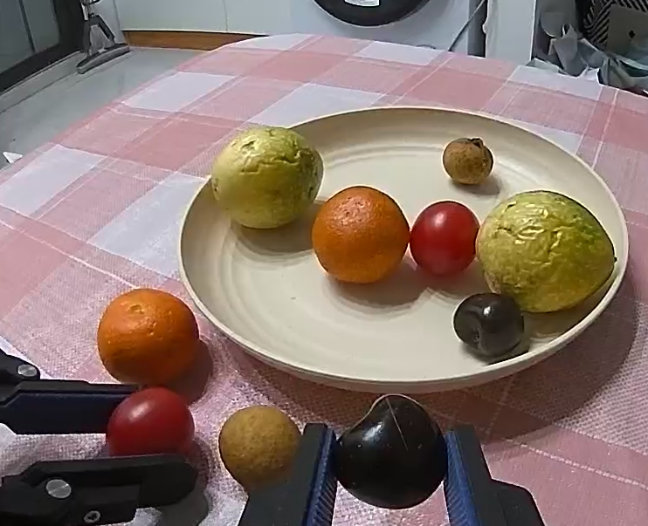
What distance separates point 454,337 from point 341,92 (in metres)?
0.264

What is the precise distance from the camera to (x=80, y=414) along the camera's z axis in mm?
163

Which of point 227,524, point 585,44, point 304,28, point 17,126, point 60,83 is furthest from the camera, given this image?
point 60,83

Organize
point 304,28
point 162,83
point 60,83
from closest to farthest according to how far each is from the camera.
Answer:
point 162,83 < point 304,28 < point 60,83

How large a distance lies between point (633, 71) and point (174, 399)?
1.606m

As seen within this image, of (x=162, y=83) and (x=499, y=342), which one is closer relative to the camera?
(x=499, y=342)

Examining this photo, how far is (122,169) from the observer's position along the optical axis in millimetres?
349

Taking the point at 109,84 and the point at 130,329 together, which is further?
the point at 109,84

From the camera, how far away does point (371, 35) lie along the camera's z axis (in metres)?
1.434

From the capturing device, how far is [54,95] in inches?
82.10

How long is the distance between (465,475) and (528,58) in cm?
141.0

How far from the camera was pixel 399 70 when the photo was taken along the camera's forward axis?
17.05 inches

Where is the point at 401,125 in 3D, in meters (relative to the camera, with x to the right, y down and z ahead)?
(0.045, -0.084, 0.316)

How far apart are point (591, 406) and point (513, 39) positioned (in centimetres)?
132.2

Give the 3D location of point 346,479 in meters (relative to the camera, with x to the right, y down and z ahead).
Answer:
(0.004, 0.047, 0.110)

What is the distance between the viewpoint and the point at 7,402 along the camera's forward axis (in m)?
0.145

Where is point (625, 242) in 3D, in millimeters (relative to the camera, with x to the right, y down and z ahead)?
(124, -10, 196)

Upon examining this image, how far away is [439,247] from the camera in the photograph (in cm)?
21.5

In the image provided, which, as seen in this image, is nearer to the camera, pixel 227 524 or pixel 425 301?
pixel 227 524

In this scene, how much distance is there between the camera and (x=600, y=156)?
30.7cm

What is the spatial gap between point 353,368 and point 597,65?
1408 mm

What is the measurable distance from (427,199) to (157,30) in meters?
2.354

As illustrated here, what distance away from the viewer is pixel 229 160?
243 millimetres
